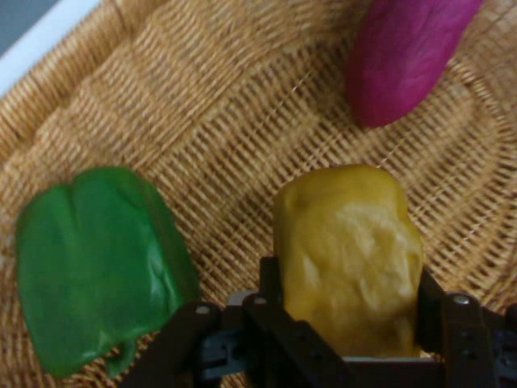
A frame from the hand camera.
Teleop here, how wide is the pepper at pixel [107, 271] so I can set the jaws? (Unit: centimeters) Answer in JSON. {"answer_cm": 7.2}
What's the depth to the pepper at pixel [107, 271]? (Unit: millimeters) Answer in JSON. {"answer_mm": 191}
